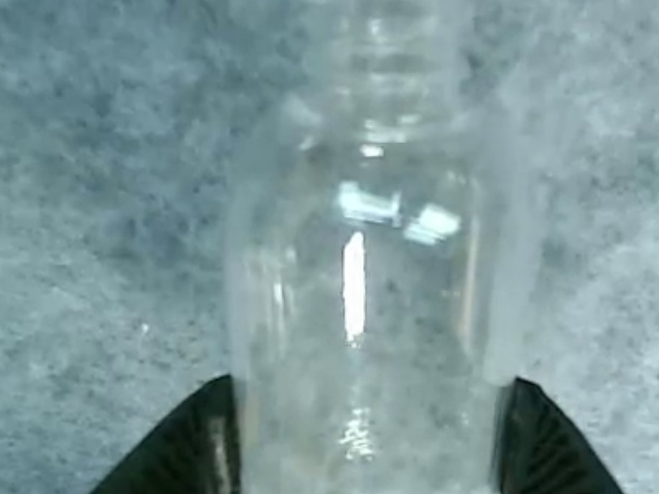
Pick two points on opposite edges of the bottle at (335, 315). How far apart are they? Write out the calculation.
Real size ≈ 4.4 cm
Edges: (230, 319), (495, 309)
Apparent size = √((495 − 230)² + (319 − 309)²) = 265 px
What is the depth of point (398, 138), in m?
0.109
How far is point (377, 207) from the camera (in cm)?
11.4
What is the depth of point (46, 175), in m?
0.123
